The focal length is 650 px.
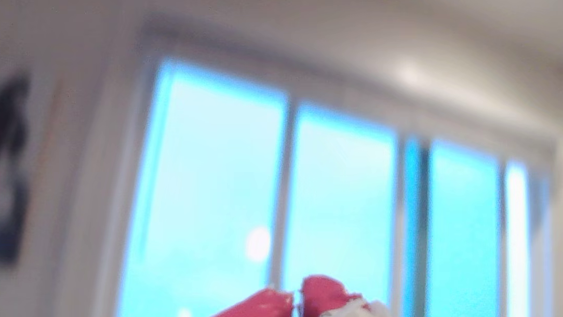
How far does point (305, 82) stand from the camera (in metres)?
1.681

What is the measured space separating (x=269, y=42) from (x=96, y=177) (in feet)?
1.926

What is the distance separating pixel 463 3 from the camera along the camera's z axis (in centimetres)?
184.8

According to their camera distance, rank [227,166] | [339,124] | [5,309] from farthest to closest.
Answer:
[339,124]
[227,166]
[5,309]

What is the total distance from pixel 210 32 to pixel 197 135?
10.87 inches

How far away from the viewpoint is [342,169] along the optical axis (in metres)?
1.677

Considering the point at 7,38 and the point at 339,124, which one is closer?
the point at 7,38

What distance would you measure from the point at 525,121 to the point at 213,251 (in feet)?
3.612

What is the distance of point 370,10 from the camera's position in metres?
1.816

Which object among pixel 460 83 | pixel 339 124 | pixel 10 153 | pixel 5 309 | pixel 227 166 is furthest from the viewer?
pixel 460 83

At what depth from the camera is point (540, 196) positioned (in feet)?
6.008

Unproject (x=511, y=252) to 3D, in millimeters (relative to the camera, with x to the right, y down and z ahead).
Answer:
(686, 275, 1769)

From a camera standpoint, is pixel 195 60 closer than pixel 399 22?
Yes

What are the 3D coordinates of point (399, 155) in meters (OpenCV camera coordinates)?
(0.329, -0.010, 1.762)

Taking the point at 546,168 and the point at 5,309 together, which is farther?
the point at 546,168

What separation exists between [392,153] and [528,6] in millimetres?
661

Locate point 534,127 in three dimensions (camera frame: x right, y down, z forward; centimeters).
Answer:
(82.4, -10.4, 192.7)

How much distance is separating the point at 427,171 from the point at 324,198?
343mm

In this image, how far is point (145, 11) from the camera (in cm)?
155.2

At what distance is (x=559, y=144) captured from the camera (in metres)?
1.948

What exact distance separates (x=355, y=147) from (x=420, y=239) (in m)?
0.310

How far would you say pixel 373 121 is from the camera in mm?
1733

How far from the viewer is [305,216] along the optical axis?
1592 millimetres
